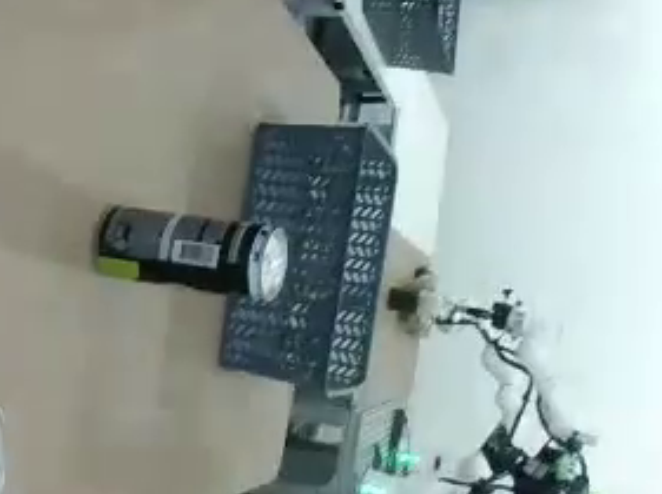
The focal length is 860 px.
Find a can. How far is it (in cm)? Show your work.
Pixel: (222, 257)
Endpoints: (97, 235), (287, 267)
Apparent span = √((287 − 97)² + (267 − 235)²) = 193 px
Real span ≈ 14.9 cm
Distance from the camera = focal length × real span ÷ apparent span = 860 × 14.9 ÷ 193 = 66.4 cm
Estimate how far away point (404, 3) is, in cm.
144.8
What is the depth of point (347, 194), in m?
0.90
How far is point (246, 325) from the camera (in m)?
0.94
